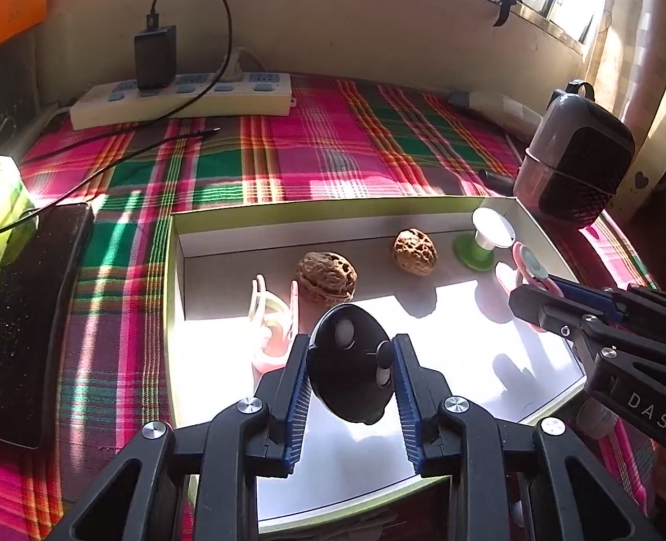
What's the depth of the black oval disc seen at (349, 361) in this frame?
The depth at the black oval disc seen at (349, 361) is 106 mm.
What's the depth of pixel (119, 312) in this frame?
The depth at pixel (119, 312) is 148 mm.
What's the depth of pixel (182, 156) in this frame?
The depth at pixel (182, 156) is 238 mm.
What's the depth of pixel (586, 66) in this frame?
The depth at pixel (586, 66) is 354 mm.
